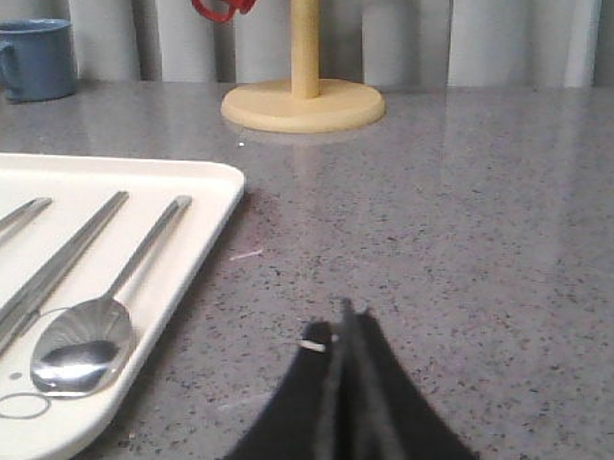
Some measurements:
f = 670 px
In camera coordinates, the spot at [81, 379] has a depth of 27 cm.
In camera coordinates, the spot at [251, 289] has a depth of 33 cm.
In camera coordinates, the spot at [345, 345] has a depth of 10 cm.
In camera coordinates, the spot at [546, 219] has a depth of 39 cm.
